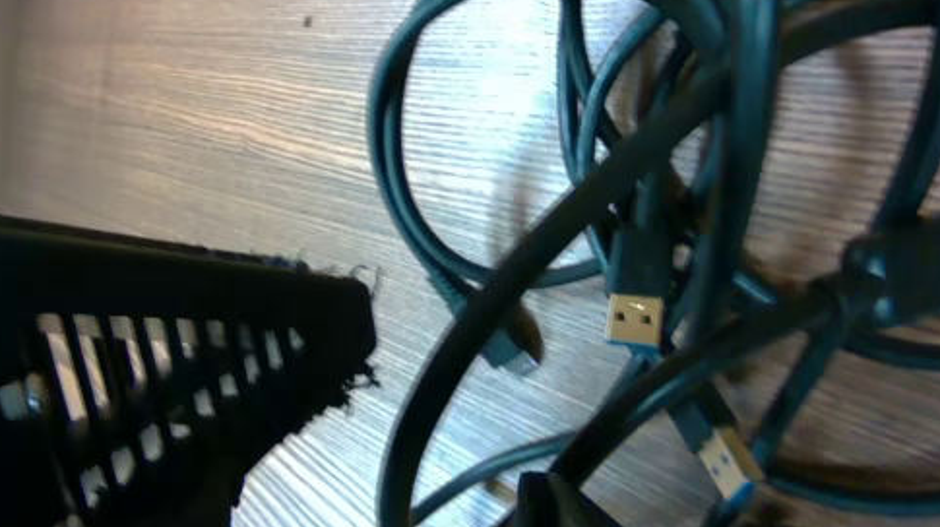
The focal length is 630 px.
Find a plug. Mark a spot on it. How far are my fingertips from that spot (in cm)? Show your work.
Where the fingertips would meet: pixel (382, 502), depth ≈ 9.5 cm
Plug: pixel (929, 262), depth ≈ 11.8 cm
Forward = object depth − fingertip depth = 11.8 − 9.5 = 2.3 cm
Right of the fingertips ≈ 10.4 cm
Down from the fingertips ≈ -3.7 cm
Distance = √(forward² + right² + down²) = √(2.3² + 10.4² + (-3.7)²) = 11.3 cm
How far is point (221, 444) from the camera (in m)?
0.103
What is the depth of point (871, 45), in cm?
14.4
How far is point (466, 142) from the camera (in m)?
0.228
